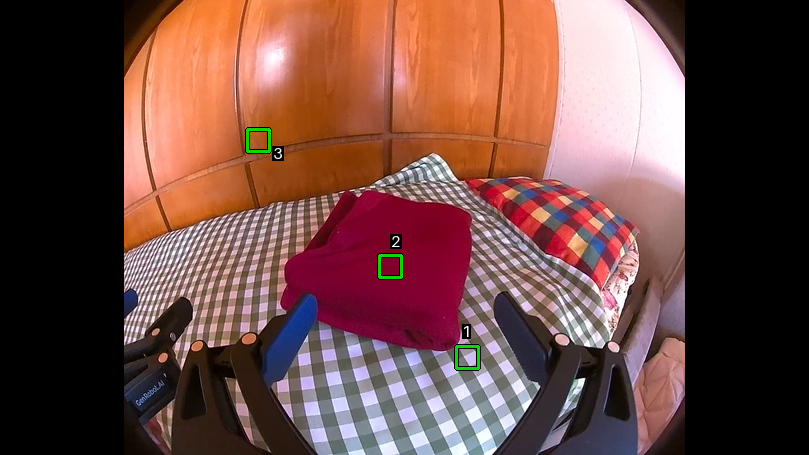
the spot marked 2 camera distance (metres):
0.24
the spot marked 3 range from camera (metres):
0.45
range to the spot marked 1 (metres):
0.22
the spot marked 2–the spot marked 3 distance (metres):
0.51
